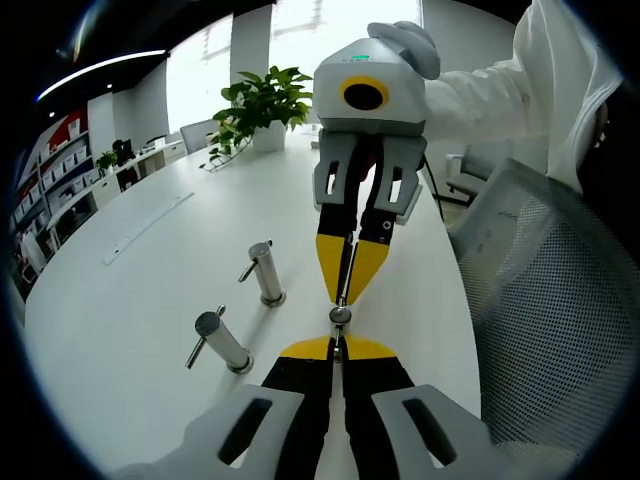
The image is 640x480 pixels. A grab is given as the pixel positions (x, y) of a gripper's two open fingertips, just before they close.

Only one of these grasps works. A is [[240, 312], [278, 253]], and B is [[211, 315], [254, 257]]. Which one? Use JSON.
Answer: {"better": "A", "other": "slips"}

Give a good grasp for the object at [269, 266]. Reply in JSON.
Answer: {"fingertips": [[242, 262], [286, 295]]}

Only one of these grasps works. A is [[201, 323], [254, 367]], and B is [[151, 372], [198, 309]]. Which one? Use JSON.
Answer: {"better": "A", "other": "misses"}

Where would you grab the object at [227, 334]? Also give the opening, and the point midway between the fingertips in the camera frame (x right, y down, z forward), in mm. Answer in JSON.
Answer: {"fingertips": [[193, 384], [250, 321]], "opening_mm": 70, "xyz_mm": [-81, 79, 122]}

